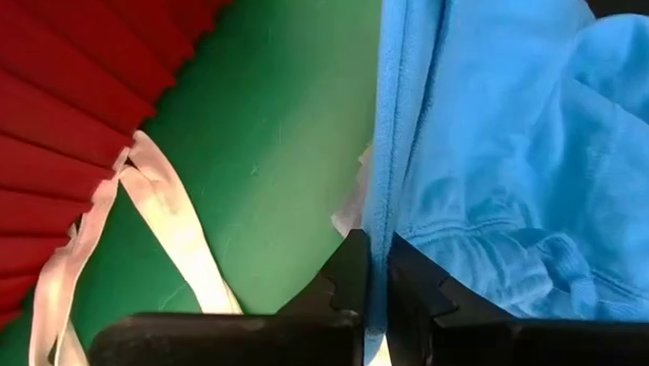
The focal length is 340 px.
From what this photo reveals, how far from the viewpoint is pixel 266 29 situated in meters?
0.32

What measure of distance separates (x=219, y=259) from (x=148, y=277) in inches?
2.40

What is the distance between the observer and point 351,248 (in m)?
0.09

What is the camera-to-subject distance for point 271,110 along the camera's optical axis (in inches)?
12.06

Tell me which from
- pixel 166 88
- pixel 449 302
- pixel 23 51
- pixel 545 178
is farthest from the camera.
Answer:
pixel 166 88

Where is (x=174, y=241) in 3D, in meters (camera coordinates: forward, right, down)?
(0.286, -0.126, 0.049)

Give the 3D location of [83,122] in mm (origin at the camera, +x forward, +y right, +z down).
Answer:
(240, -169, -42)

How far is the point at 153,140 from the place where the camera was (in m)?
0.31

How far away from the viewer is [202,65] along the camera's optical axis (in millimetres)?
318

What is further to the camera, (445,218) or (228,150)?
(228,150)

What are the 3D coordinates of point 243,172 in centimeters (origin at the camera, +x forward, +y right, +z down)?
(29.7, -7.0, -0.9)

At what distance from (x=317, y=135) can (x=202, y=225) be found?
12.4cm

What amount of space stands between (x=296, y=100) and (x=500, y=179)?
0.589 ft

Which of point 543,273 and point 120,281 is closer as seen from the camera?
point 543,273

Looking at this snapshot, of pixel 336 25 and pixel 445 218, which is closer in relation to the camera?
pixel 445 218

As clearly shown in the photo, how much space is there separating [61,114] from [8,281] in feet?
0.43

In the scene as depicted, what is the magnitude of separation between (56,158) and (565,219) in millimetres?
352

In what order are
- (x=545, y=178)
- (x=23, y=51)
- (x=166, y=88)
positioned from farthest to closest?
(x=166, y=88), (x=545, y=178), (x=23, y=51)

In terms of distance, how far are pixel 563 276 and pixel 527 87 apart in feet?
0.43

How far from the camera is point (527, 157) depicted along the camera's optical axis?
0.784ft

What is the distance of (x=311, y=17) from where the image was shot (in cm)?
32.3

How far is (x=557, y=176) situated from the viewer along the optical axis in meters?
0.23

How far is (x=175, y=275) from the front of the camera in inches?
11.08
